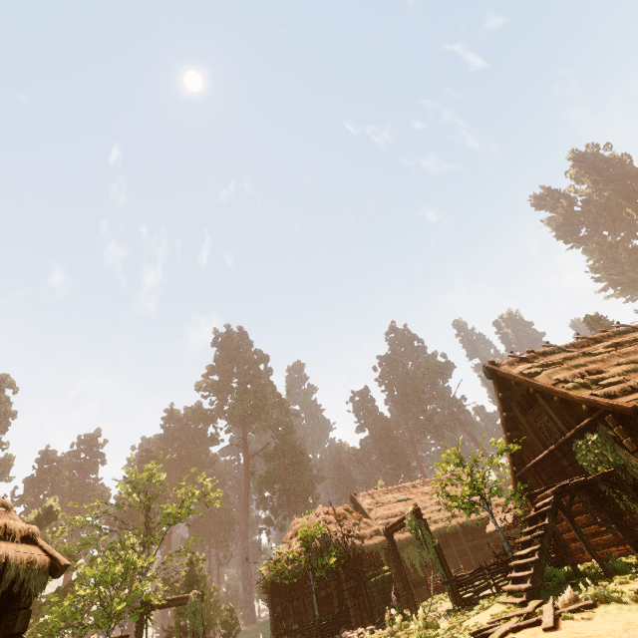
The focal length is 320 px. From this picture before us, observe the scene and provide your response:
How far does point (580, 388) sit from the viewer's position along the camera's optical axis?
1127cm

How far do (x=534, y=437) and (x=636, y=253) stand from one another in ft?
262

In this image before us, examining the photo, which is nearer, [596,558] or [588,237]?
[596,558]

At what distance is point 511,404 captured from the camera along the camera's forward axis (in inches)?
602

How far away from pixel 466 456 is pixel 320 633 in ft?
228

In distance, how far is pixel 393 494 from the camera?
93.5ft

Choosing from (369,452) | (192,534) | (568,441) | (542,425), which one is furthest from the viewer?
(369,452)

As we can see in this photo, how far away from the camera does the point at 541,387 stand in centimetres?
1241

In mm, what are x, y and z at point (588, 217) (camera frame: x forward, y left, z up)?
(76812, -64931, 24364)

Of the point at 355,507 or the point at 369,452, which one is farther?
the point at 369,452

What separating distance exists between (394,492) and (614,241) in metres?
78.9

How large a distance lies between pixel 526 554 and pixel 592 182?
285ft

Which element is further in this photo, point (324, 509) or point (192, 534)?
point (192, 534)

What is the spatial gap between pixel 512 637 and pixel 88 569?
16259mm

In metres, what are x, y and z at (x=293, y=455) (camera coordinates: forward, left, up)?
(60.81, 4.85, -25.94)

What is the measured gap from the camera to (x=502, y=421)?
51.2ft

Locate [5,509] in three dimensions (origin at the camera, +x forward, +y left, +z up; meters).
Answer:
(6.74, 6.63, -4.03)

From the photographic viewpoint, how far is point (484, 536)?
82.2 ft

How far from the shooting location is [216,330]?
255ft

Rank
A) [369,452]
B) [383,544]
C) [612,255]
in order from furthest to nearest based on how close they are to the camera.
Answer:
1. [612,255]
2. [369,452]
3. [383,544]

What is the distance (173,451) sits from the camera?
61.6 metres

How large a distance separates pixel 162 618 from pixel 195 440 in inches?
1006

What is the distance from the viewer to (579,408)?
38.1 feet
